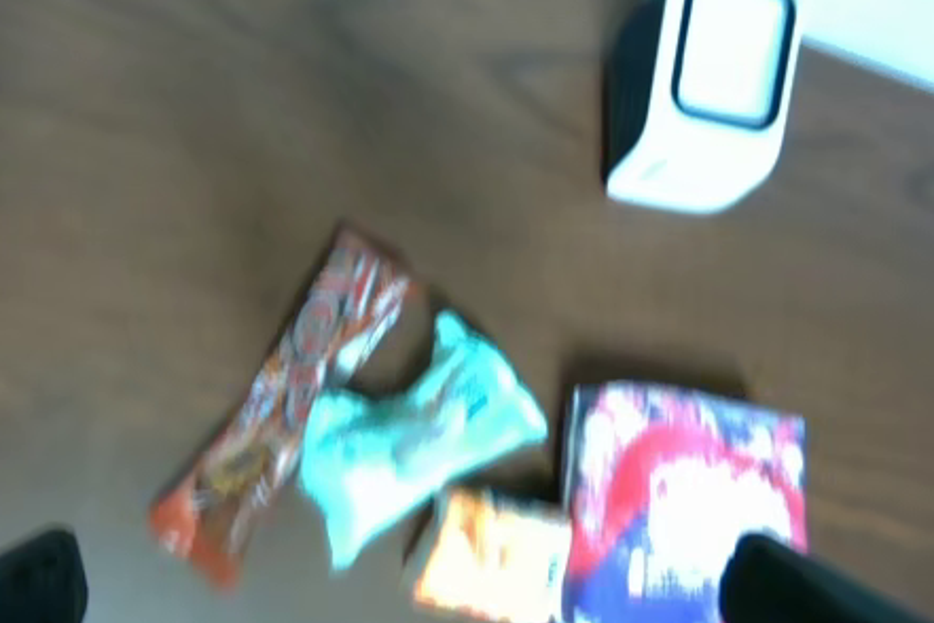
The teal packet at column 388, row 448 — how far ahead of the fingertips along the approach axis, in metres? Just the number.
0.184

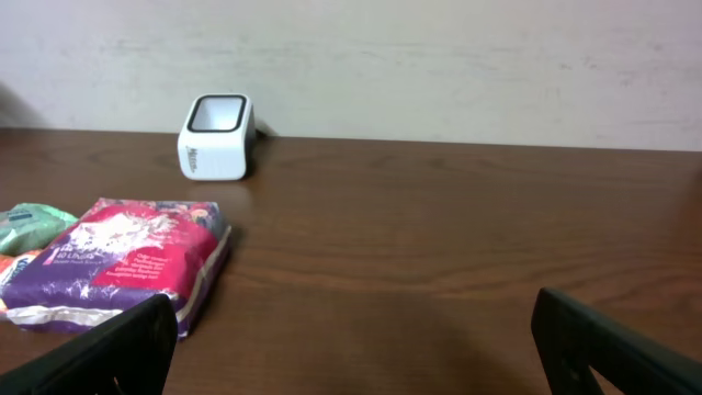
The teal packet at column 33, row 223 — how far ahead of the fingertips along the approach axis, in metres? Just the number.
0.223

